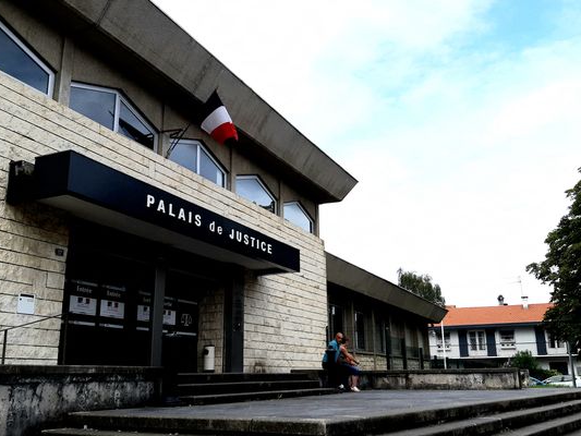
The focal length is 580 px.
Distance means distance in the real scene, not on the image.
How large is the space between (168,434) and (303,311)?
33.8ft

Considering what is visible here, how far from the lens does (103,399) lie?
22.7 feet

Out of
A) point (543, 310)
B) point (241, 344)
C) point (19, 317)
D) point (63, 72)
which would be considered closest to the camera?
point (19, 317)

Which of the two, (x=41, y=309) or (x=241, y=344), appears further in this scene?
(x=241, y=344)

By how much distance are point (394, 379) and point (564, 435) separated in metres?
7.80

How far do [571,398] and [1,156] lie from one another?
11.0 m

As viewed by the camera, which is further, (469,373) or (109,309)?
(469,373)

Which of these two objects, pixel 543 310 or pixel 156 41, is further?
pixel 543 310

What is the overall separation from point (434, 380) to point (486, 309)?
4526 cm

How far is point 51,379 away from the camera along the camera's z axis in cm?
644

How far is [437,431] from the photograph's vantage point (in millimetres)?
5195

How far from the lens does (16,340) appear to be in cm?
782

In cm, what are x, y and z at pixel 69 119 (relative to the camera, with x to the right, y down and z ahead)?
(-349, -156, 915)

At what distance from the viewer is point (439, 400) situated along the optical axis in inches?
331

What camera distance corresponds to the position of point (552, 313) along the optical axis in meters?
29.3

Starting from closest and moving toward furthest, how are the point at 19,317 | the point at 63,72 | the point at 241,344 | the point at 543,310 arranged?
the point at 19,317 → the point at 63,72 → the point at 241,344 → the point at 543,310

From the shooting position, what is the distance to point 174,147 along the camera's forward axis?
1206 cm

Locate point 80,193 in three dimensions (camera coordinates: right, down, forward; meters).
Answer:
(-2.81, -0.33, 7.75)

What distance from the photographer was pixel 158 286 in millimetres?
10601

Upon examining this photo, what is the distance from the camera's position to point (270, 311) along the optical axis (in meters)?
14.1

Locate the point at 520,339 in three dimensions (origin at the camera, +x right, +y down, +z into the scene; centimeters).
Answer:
(2098, 1109, 5237)

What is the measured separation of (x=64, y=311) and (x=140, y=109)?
4.05 meters

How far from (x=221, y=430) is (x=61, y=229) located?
4923 mm
